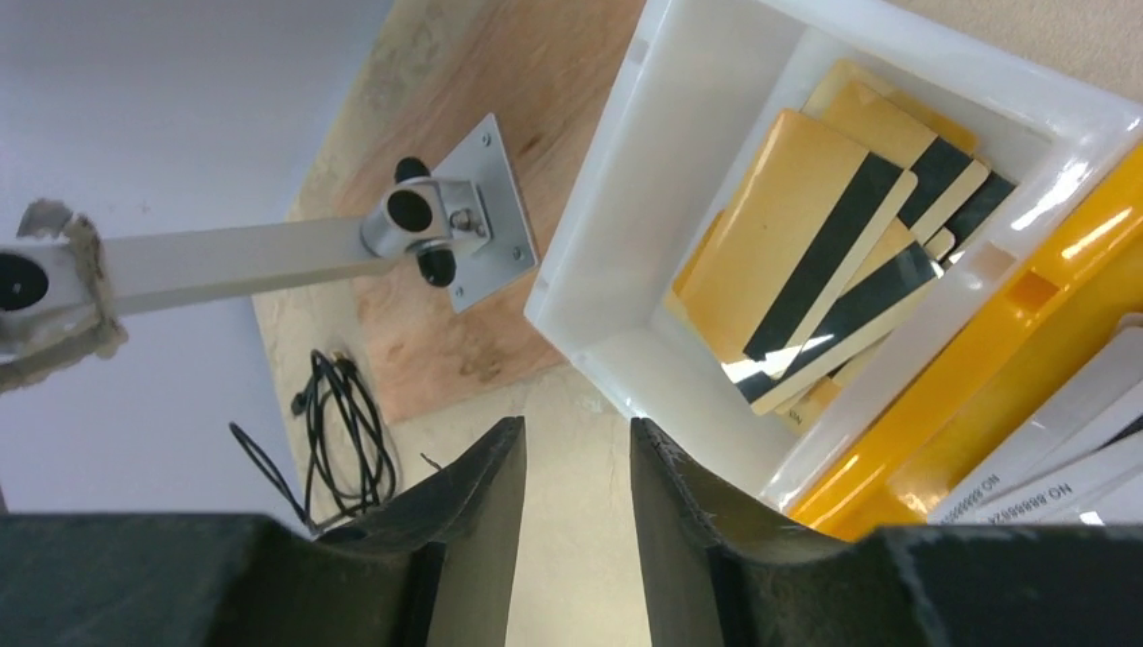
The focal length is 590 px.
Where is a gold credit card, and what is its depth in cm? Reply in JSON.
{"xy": [799, 228], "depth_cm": 20.8}
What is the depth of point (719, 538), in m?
0.071
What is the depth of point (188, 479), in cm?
75.2
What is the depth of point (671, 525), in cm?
8.1
